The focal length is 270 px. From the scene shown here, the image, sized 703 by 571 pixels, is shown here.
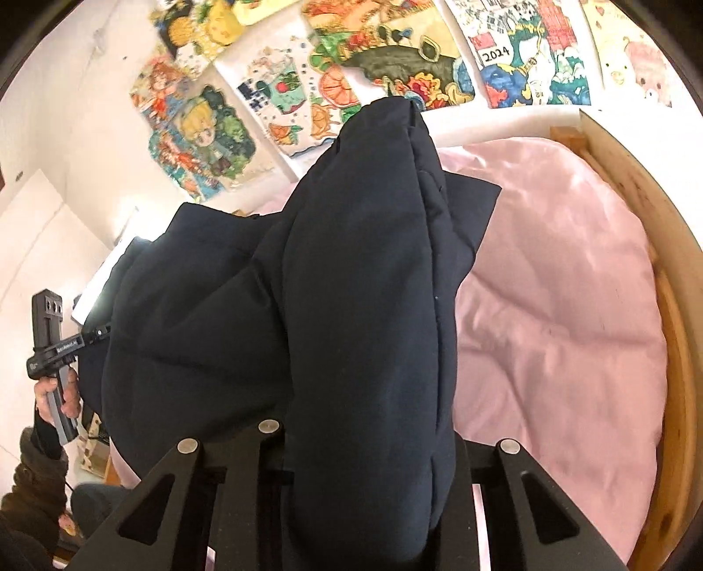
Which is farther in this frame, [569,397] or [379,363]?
[569,397]

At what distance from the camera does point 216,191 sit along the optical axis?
2.809ft

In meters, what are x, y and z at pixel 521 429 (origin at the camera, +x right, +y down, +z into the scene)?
(0.159, 0.115, 0.191)

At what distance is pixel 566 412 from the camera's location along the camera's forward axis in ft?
0.554

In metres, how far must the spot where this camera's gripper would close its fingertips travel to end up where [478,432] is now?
0.167

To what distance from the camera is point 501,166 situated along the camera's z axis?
1.087 feet

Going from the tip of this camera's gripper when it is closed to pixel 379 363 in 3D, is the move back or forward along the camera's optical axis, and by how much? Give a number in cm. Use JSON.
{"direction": "back", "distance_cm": 6.3}

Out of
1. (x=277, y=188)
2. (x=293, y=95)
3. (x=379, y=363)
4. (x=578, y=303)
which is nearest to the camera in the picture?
(x=379, y=363)

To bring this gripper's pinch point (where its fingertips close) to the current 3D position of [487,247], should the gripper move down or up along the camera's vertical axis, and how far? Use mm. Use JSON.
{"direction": "up", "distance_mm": 109}

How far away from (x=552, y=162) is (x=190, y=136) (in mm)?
969

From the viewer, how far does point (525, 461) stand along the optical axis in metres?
0.056

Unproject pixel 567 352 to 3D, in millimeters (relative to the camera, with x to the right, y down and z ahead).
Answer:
(212, 46, 195)

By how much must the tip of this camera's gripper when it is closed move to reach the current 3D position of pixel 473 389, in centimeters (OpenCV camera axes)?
(12.2, 4.7, 10.7)

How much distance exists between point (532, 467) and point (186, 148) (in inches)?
42.02

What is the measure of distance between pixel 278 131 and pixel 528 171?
1.989 ft

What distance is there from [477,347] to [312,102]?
625 millimetres

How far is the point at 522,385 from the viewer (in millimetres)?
213

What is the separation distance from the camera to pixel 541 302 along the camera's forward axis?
0.236 m

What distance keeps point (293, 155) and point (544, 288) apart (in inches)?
27.00

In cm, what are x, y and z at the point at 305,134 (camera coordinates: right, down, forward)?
(-11.2, -44.1, 58.8)

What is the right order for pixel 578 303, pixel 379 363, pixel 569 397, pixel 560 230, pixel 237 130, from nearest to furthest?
pixel 379 363
pixel 569 397
pixel 578 303
pixel 560 230
pixel 237 130

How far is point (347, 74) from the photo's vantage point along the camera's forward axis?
1.405 ft

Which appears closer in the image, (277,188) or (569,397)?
(569,397)

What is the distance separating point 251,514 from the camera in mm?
42

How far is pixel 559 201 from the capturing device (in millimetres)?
236

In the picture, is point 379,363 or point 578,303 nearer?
point 379,363

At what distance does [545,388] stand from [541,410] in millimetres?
21
